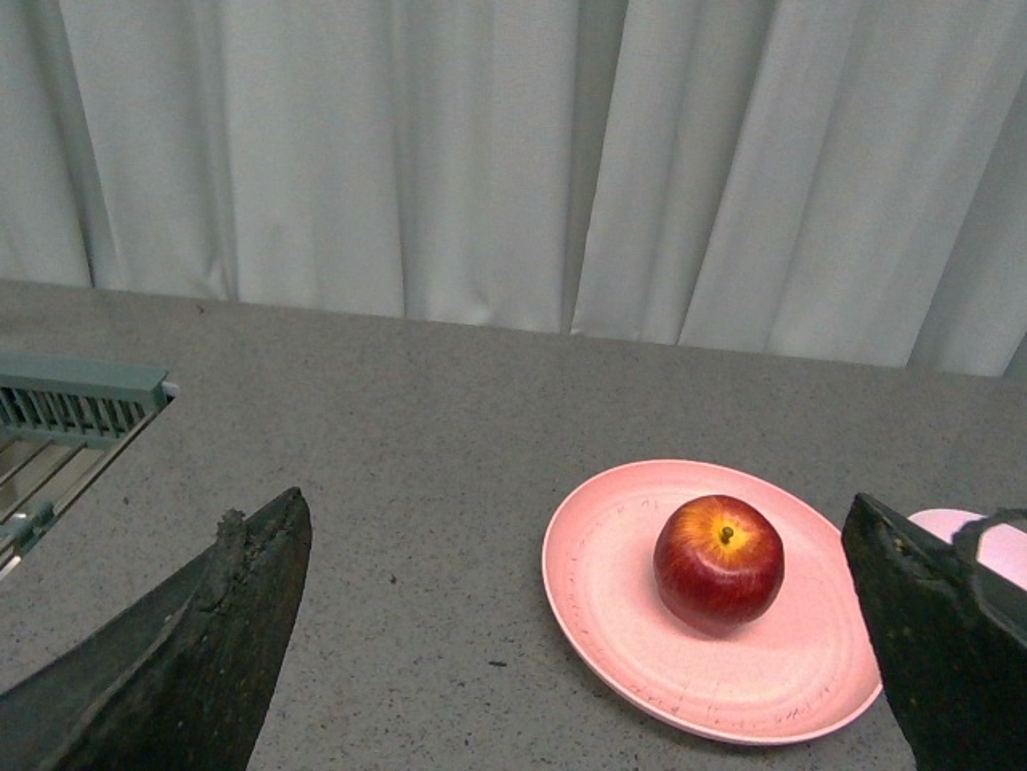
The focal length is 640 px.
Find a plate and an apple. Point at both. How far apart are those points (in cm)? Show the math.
Plate: at (793, 675), depth: about 39.2 cm
Apple: at (718, 554), depth: about 38.2 cm
Gap in the image plane: about 9.2 cm
Depth gap = 39.2 - 38.2 = 1.0 cm
Total distance = sqrt(gap in the image plane^2 + depth gap^2) = sqrt(9.2^2 + 1.0^2) = 9.3 cm
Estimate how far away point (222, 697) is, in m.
0.075
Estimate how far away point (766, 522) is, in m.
0.399
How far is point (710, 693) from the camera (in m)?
0.380
